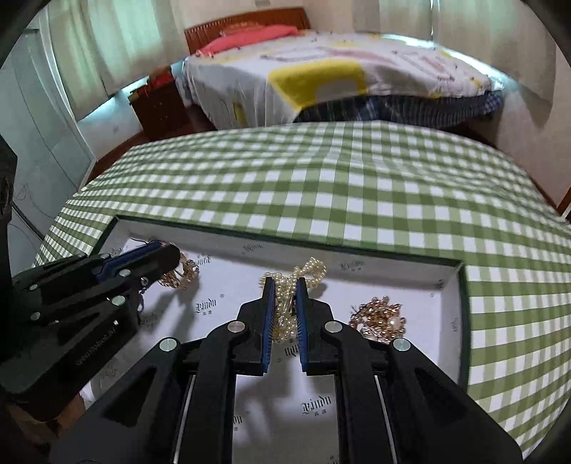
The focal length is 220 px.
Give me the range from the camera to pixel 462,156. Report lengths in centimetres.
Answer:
about 24.0 centimetres
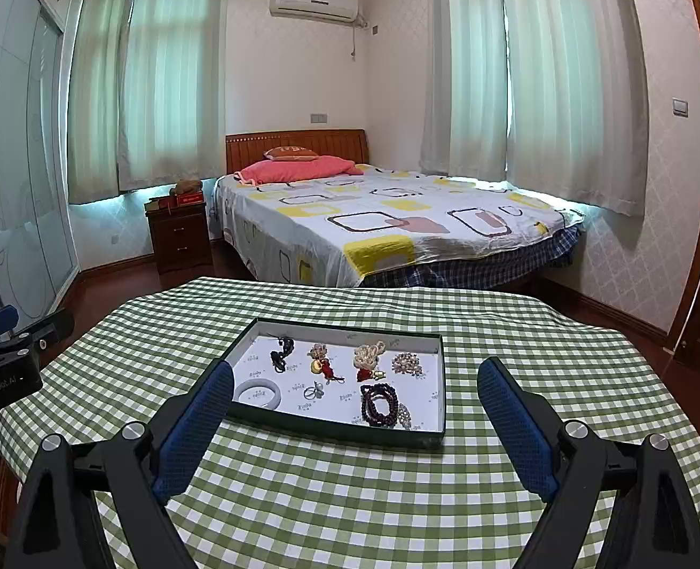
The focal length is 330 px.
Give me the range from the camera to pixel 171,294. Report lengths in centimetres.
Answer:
about 76.0 centimetres
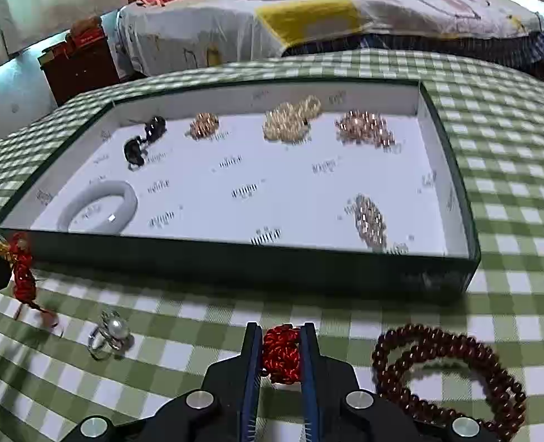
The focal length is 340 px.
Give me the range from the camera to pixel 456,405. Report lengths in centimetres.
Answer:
about 11.2 centimetres
